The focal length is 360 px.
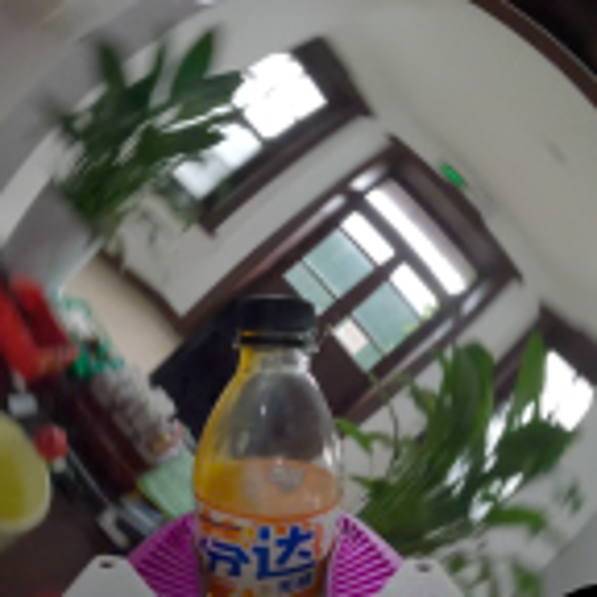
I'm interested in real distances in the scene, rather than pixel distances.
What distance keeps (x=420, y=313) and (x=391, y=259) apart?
692 mm

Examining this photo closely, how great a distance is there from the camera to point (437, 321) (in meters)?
3.857

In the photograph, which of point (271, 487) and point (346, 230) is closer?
point (271, 487)

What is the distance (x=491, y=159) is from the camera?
2.983 meters

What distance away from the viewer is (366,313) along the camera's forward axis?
13.305 feet

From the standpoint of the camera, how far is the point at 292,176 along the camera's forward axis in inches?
153.16

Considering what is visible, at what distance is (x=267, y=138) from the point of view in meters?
3.758

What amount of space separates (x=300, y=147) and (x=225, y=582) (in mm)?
4122

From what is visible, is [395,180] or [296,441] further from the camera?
[395,180]

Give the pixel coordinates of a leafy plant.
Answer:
[151, 118]

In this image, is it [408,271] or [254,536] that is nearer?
[254,536]

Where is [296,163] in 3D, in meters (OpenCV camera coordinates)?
(0.004, -1.524, 3.879)

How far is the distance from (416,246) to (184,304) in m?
2.726

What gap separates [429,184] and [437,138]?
0.567 metres

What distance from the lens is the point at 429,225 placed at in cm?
406.5

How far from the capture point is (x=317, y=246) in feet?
13.651

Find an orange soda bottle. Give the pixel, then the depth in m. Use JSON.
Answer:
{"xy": [267, 482], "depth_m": 0.089}

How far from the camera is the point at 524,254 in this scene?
352.2cm

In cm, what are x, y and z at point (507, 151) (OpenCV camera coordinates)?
(188.5, -140.8, 262.7)
